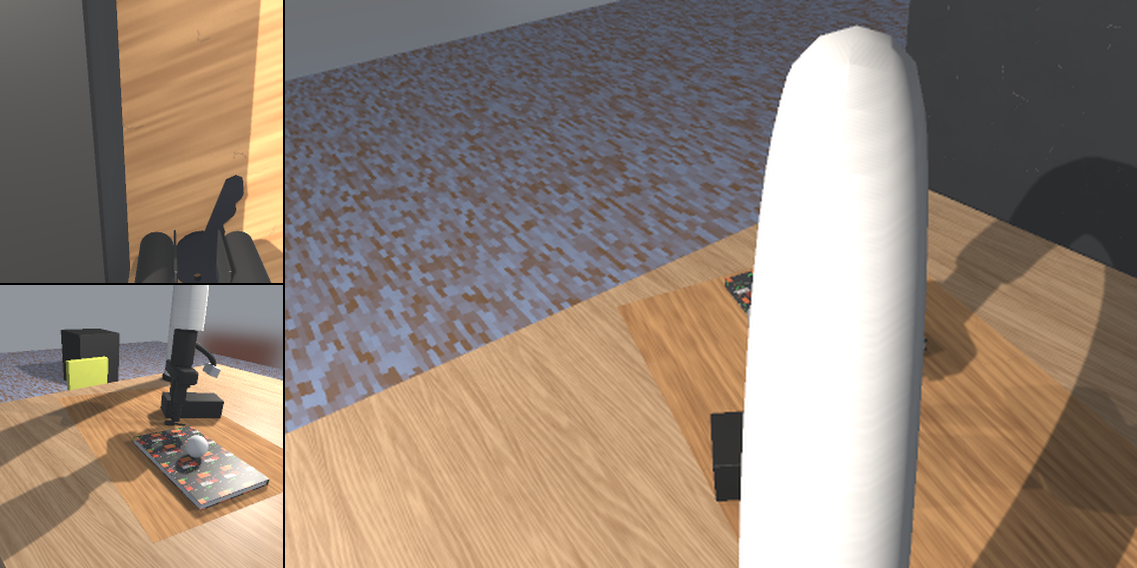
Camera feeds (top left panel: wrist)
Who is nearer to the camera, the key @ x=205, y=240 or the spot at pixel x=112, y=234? spot at pixel x=112, y=234
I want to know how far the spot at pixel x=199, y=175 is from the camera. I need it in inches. 5.1
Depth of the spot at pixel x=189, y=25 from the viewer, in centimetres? 11.6
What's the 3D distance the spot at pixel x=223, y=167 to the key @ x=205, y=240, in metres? 0.033
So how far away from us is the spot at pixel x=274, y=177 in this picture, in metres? 0.129
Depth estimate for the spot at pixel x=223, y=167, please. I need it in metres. 0.129
